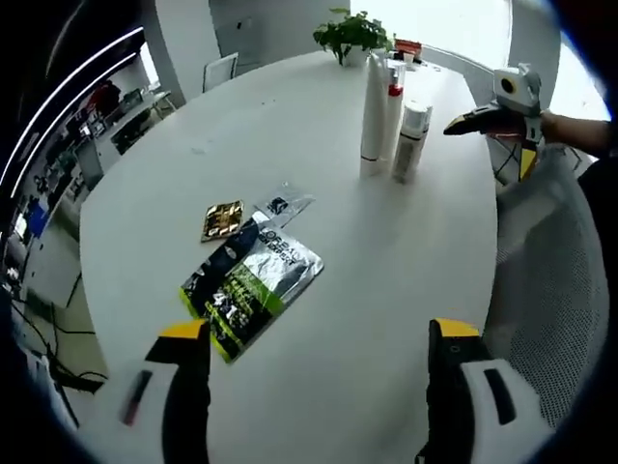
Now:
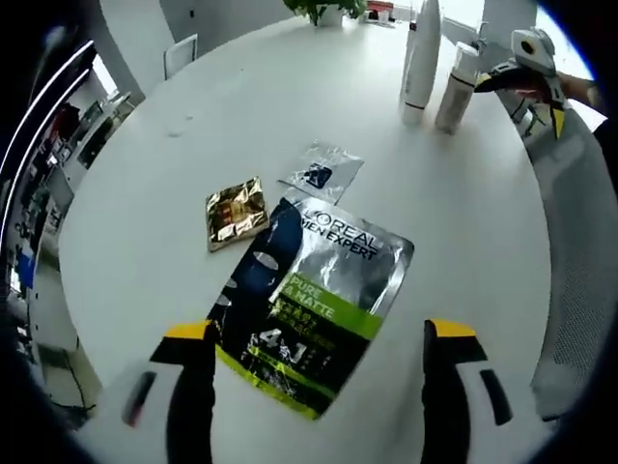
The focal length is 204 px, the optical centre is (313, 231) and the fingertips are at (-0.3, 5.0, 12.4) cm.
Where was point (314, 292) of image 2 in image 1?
[250, 277]
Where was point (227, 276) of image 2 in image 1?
[206, 258]
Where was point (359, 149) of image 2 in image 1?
[318, 190]
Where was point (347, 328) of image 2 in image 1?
[262, 304]
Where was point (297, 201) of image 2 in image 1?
[259, 220]
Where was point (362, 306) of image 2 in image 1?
[276, 293]
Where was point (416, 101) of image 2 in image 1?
[368, 154]
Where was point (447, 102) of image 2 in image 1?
[397, 155]
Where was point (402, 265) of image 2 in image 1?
[311, 272]
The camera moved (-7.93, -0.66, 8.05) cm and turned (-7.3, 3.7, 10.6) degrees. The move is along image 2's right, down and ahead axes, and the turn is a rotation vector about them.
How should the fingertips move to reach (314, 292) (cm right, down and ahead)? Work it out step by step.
Same point in image 1: (250, 277)
Lens distortion: small
Corrected for the turn = (250, 277) rotated by (7.3, -3.7, -10.6) degrees = (244, 263)
Shift in x = 244 − 314 = -70 px
Pixels from centre = 244 − 313 = -69 px
Depth = (focal length × move right − pixels from centre × move ahead) ÷ shift = (204 × (-7.93) − (-69) × 8.05) ÷ (-70) = (-1617.72 − (-555.45)) ÷ (-70) = -1062.27 ÷ (-70) = 15.2 cm
Right of the camera ≈ 0.1 cm
Down from the camera ≈ 4.7 cm
Offset = (right, down, depth) − fingertips = (0.1, 4.7, 15.2) − (-0.3, 5.0, 12.4) = (0.4, -0.3, 2.8) cm
Between the fingers? no
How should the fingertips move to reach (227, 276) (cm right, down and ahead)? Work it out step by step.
Same point in image 1: (206, 258)
Lens distortion: too large to triangulate
Estimated depth ≈ 15.9 cm
Right of the camera ≈ -7.2 cm
Down from the camera ≈ 3.9 cm
Offset = (right, down, depth) − fingertips = (-7.2, 3.9, 15.9) − (-0.3, 5.0, 12.4) = (-6.9, -1.1, 3.5) cm
Between the fingers? no
